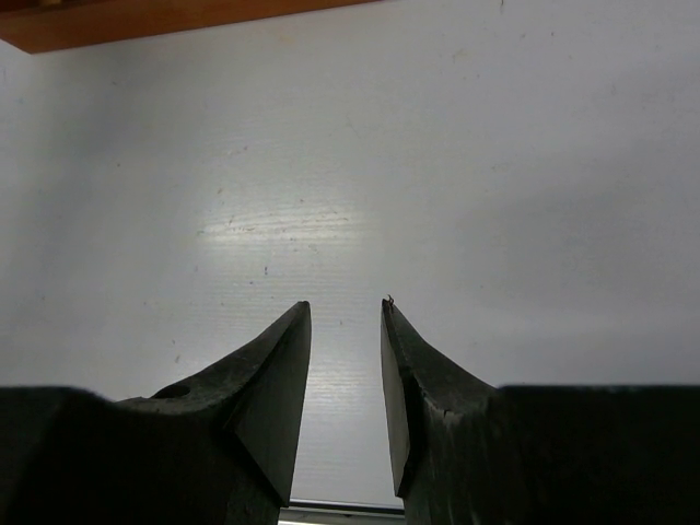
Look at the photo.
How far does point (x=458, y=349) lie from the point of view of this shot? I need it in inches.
12.4
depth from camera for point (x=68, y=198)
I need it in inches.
15.4
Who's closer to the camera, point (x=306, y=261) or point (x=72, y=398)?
point (x=72, y=398)
